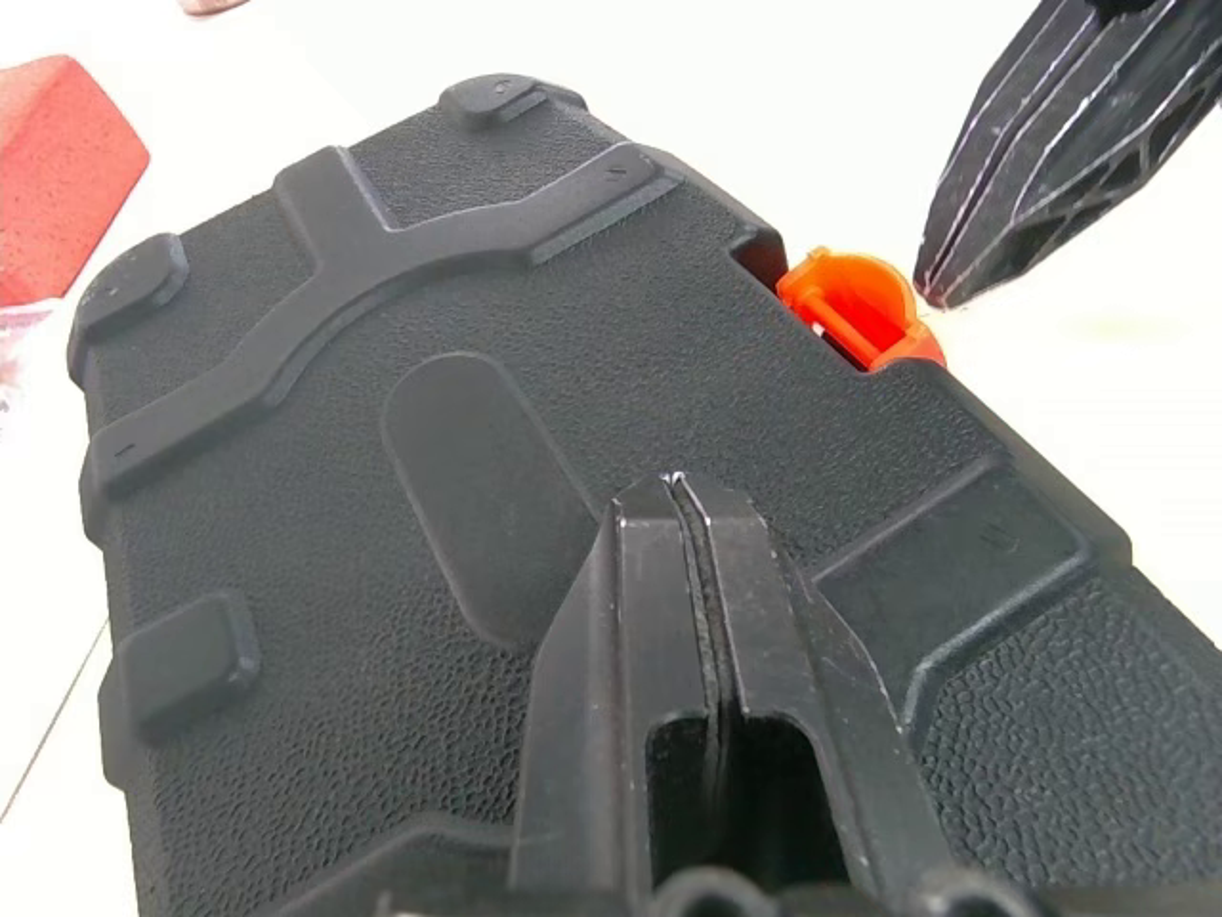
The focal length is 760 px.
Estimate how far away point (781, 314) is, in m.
0.132
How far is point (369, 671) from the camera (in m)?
0.109
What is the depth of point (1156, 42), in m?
0.120
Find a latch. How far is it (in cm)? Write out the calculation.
Position in the image: (854, 304)
Edges: (805, 258), (926, 360)
Size in pixels = √((926 - 805)² + (360 - 258)²) = 158 px
Real size ≈ 2.8 cm
Depth = focal length × real size / size in pixels = 760 × 2.8 / 158 = 13.5 cm
